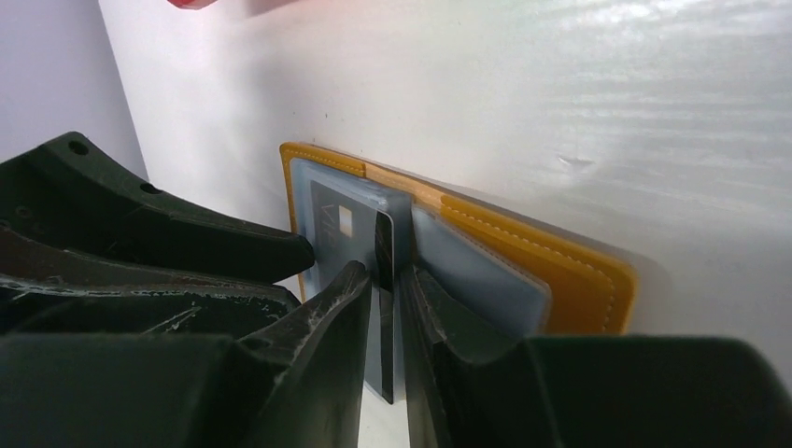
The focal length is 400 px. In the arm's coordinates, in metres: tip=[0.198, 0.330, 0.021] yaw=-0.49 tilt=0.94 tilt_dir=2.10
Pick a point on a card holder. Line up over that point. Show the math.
Card holder: at (589, 279)
Spot straight below the gripper: (386, 271)
Offset right in the picture ≈ 0.067 m
Offset up in the picture ≈ 0.025 m
Picture right, in the arm's axes = (cos(yaw), sin(yaw)) = (cos(-0.49), sin(-0.49)) = (0.882, -0.471)
Picture up, in the arm's axes = (-sin(yaw), cos(yaw)) = (0.471, 0.882)
Move = offset right · picture right + offset up · picture up = 0.067 · (0.882, -0.471) + 0.025 · (0.471, 0.882) = (0.071, -0.010) m
Goal = tip + move = (0.198, 0.330) + (0.071, -0.010) = (0.269, 0.320) m
Length of the move = √(0.071² + (-0.010)²) = 0.072 m
Lined up before the move (within 0.02 m)? 0.072 ≥ 0.02, so no
